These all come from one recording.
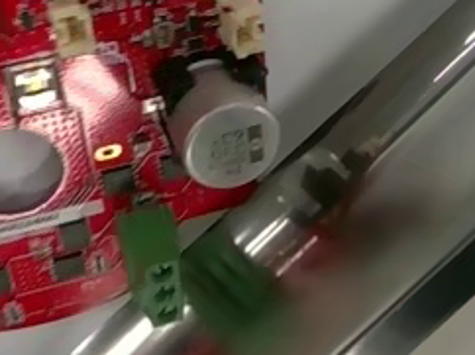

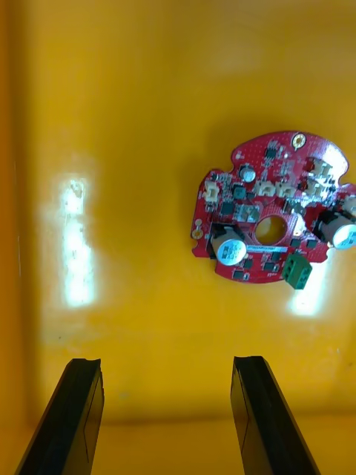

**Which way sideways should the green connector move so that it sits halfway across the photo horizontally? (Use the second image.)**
left

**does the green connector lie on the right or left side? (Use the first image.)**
left

